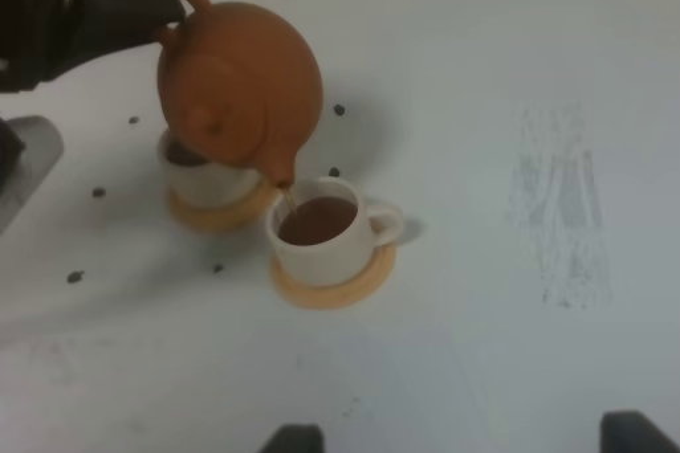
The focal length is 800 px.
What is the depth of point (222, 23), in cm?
36.4
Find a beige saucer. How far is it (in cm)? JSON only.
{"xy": [219, 220], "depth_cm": 49.8}
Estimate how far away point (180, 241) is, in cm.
49.5
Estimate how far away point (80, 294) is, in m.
0.477
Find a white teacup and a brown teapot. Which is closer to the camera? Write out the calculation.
White teacup: at (325, 264), depth ≈ 43.1 cm
Brown teapot: at (240, 76), depth ≈ 36.1 cm
Comparison: 36.1 < 43.1
Answer: brown teapot
